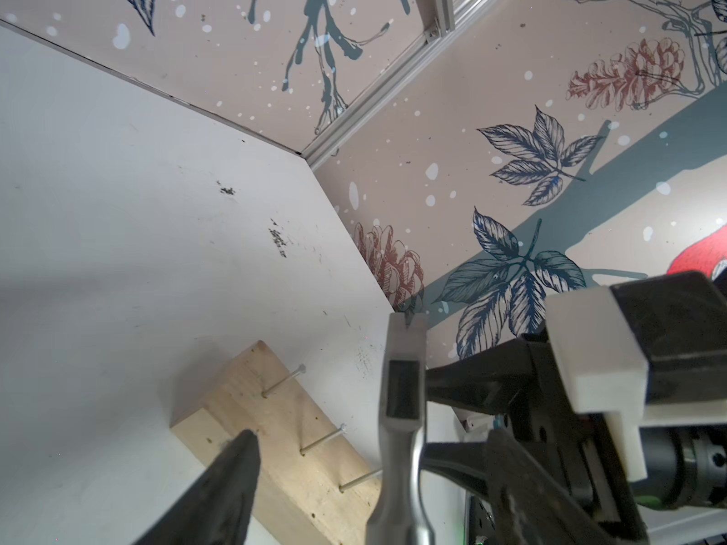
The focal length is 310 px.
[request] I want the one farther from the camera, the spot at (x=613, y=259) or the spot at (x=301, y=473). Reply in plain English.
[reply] The spot at (x=613, y=259) is the farther one.
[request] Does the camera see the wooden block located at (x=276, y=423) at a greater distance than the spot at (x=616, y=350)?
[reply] Yes
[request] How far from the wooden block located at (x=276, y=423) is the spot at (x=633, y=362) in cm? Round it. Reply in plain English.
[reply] Looks like 23 cm.
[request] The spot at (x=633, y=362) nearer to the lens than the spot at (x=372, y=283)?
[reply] Yes
